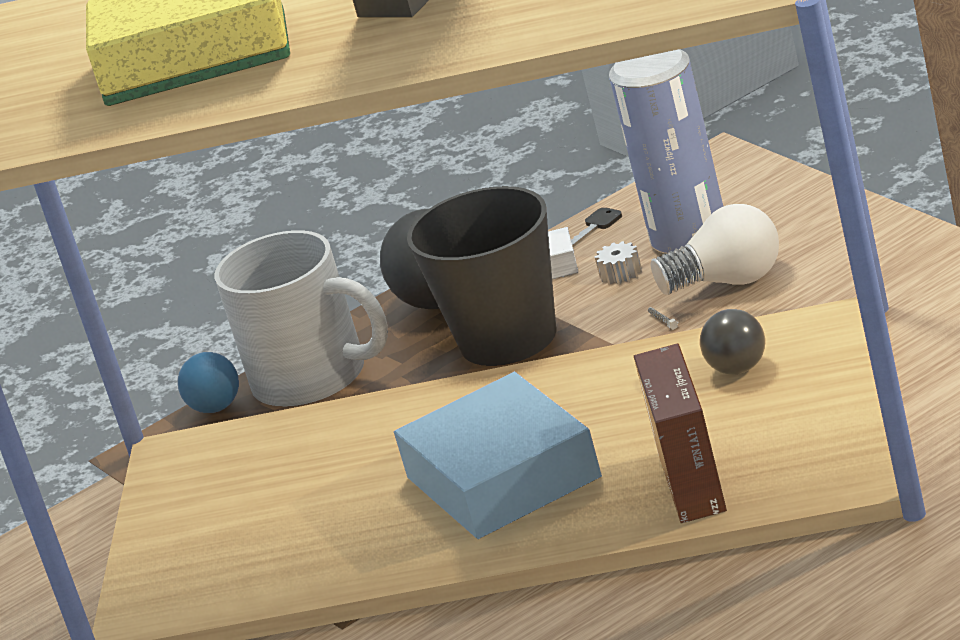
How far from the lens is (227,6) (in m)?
1.695

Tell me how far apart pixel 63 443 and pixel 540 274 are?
6.559ft

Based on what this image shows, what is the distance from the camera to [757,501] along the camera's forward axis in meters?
1.798

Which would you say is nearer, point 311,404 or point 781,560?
point 781,560

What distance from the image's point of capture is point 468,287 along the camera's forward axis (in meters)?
1.982

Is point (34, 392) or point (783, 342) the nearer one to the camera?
point (783, 342)

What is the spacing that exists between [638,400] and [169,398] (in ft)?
6.824

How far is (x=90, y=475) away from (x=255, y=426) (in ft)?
6.089

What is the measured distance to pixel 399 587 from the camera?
1.810 metres

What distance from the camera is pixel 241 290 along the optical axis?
6.581 ft

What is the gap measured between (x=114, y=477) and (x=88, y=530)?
5.7 centimetres

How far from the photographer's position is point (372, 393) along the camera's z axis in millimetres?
2006

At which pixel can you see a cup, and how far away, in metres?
[490, 271], 1.974 metres

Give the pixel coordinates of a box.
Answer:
(497, 454)

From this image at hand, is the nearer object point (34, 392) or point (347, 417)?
point (347, 417)

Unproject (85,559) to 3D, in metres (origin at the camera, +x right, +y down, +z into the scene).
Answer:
(-0.242, 0.147, 1.942)

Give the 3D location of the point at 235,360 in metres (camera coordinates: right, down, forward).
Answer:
(-0.308, 0.051, 3.987)

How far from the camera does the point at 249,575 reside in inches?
73.17

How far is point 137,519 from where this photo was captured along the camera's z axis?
6.374 ft
